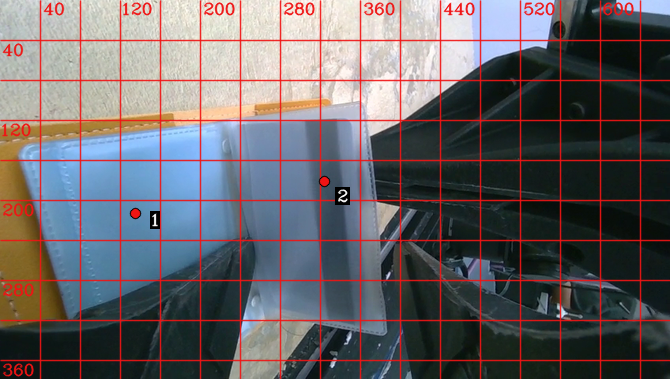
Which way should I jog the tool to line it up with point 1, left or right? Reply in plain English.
Left, I think.
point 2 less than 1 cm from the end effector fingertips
Nope.
